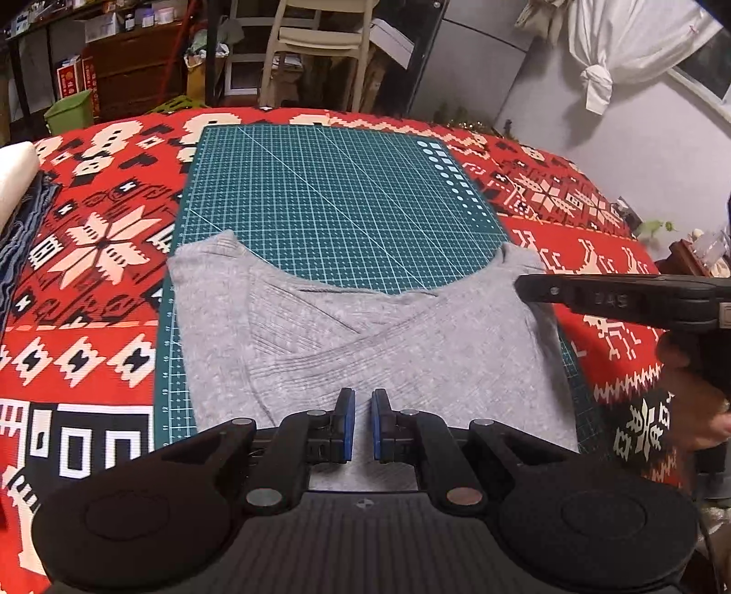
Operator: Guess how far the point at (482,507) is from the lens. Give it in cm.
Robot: about 6 centimeters
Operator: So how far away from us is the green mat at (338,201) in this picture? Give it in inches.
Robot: about 11 inches
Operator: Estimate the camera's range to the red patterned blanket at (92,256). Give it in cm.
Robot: about 19 centimeters
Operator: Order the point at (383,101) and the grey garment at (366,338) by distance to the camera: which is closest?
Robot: the grey garment at (366,338)
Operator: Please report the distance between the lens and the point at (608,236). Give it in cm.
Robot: about 39 centimeters
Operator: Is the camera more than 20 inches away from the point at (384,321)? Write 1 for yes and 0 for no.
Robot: 0
